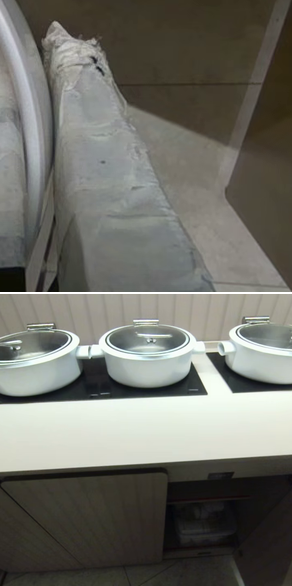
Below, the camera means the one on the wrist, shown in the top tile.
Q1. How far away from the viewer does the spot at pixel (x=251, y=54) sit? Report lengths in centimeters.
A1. Around 98 cm

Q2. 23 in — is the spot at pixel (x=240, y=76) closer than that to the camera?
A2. No

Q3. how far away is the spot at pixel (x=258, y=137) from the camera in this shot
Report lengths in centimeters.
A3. Around 88 cm

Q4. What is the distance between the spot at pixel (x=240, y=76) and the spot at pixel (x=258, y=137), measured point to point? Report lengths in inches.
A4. Around 6 in

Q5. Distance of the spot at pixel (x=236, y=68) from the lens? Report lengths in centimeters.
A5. Around 98 cm

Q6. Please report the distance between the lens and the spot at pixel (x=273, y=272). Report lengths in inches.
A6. Around 41 in

